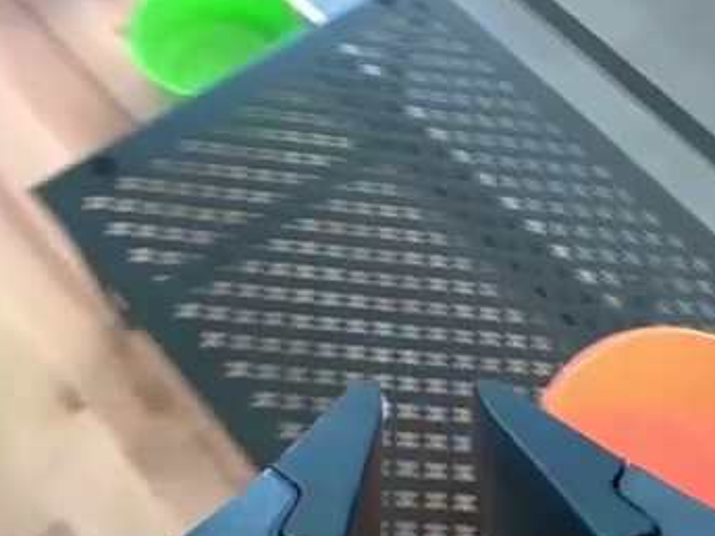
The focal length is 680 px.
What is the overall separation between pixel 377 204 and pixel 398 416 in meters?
0.096

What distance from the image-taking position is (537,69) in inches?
67.41

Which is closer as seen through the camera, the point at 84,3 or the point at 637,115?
the point at 84,3

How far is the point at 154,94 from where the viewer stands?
0.506m

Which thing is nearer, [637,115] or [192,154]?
[192,154]

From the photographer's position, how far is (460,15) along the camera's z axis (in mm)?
359

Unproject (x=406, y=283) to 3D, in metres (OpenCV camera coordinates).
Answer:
(0.021, 0.007, 0.290)

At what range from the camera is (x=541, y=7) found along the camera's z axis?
1809 mm

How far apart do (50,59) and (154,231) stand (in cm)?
29.7

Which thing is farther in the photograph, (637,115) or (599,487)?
(637,115)

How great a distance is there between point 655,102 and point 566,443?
183.3 cm

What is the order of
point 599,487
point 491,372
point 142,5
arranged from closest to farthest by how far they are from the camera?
point 599,487 < point 491,372 < point 142,5

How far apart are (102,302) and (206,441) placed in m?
0.113

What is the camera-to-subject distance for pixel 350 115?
325 mm

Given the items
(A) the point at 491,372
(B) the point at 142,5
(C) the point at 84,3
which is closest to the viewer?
(A) the point at 491,372

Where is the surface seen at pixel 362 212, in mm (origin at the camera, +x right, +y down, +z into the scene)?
(3, -24, 303)

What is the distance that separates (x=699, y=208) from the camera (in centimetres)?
157.8

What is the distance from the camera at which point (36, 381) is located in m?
0.407

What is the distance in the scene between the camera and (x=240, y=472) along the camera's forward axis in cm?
39.5

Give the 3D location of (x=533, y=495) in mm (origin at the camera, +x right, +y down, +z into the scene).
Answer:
(20, 26, 76)

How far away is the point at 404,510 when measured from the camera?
0.818 feet

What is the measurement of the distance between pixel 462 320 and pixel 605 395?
0.232ft

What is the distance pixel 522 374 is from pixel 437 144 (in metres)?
0.117
